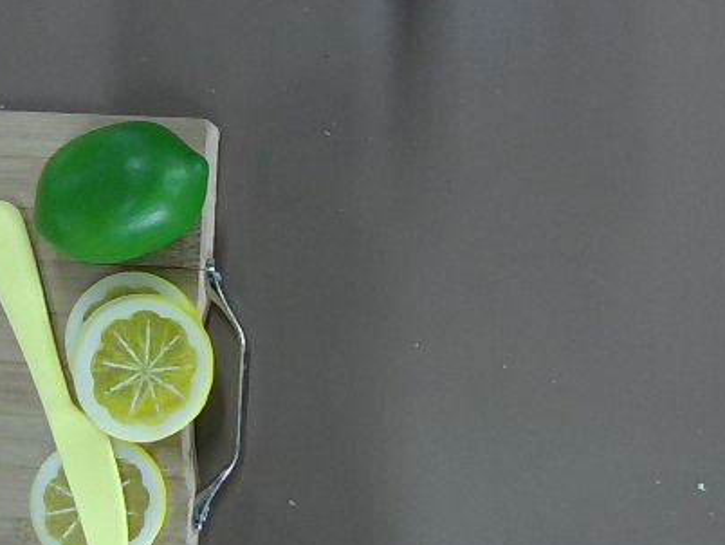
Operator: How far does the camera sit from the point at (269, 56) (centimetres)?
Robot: About 37.7 cm
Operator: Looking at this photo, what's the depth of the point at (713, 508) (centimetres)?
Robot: About 35.5 cm
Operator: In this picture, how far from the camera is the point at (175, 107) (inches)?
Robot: About 15.0 in
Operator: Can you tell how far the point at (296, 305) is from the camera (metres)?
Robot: About 0.373 m
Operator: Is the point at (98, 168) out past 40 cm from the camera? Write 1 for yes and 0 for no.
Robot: 0
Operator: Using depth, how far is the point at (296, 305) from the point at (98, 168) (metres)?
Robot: About 0.104 m
